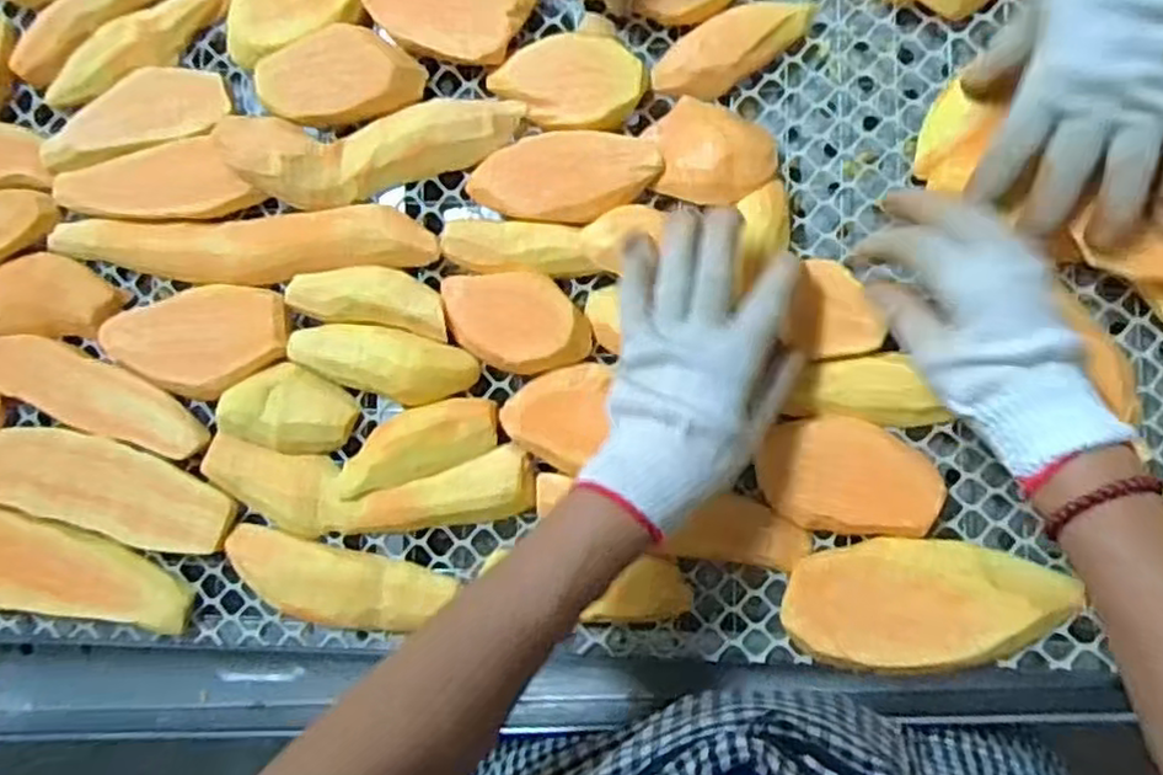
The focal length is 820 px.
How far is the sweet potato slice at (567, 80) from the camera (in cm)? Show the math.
Opposite edges: (486, 83), (647, 83)
Physical size: about 10.3 cm
Size in the image = 647 - 486 = 161 px
Distance = focal length * physical size / size in the image = 820 * 10.3 / 161 = 52.5 cm
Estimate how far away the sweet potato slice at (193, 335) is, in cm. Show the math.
Opposite edges: (107, 356), (282, 298)
Physical size: about 12.3 cm
Size in the image = sqrt((282 - 107)^2 + (356 - 298)^2) = 184 px
Distance = focal length * physical size / size in the image = 820 * 12.3 / 184 = 54.8 cm
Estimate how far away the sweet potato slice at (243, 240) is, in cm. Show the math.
Opposite edges: (50, 250), (431, 233)
Physical size: about 25.4 cm
Size in the image = sqrt((431 - 50)^2 + (250 - 233)^2) = 381 px
Distance = focal length * physical size / size in the image = 820 * 25.4 / 381 = 54.7 cm
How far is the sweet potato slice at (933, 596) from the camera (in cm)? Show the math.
Opposite edges: (782, 597), (1081, 608)
Physical size: about 17.1 cm
Size in the image = sqrt((1081 - 782)^2 + (608 - 597)^2) = 299 px
Distance = focal length * physical size / size in the image = 820 * 17.1 / 299 = 46.9 cm
